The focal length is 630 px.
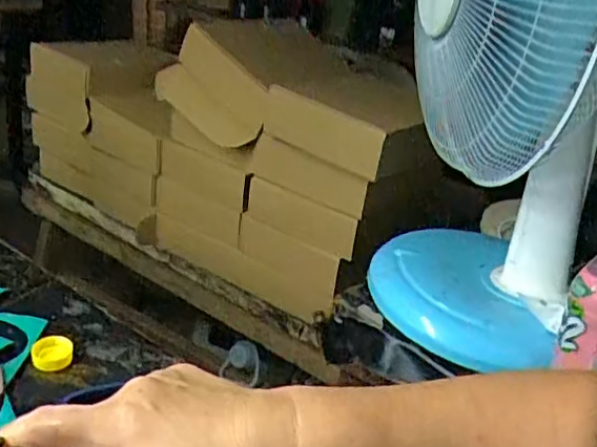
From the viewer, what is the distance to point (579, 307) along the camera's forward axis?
59.6 cm

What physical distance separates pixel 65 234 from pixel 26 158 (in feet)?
0.70

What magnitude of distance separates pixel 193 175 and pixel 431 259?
0.47 meters

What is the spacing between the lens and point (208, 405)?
1.028 ft

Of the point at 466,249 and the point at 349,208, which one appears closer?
the point at 466,249

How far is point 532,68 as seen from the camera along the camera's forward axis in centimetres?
51.2

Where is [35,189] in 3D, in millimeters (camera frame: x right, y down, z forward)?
(-624, -81, 1502)

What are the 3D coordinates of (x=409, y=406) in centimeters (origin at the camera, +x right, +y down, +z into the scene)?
(5.9, 9.8, 33.6)

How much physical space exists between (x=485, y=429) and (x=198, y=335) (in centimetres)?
113.1

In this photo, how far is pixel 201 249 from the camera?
3.850ft

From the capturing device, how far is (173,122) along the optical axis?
108.0 cm

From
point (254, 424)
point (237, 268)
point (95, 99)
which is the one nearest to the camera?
point (254, 424)

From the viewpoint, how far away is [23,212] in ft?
5.04

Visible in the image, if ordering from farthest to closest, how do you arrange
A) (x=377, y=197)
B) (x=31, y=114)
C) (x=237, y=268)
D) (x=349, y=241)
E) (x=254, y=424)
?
1. (x=31, y=114)
2. (x=237, y=268)
3. (x=349, y=241)
4. (x=377, y=197)
5. (x=254, y=424)

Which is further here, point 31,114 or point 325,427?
point 31,114

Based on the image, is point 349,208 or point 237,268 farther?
point 237,268

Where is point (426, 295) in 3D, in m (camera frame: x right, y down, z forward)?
(0.151, 0.085, 0.749)

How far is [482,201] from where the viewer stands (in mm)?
1029

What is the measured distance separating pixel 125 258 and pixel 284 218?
0.49m

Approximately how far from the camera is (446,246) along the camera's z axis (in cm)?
85.1

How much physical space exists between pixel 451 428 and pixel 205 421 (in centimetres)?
12.8

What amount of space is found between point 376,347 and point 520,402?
1.439 feet

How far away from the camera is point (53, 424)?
30.0cm
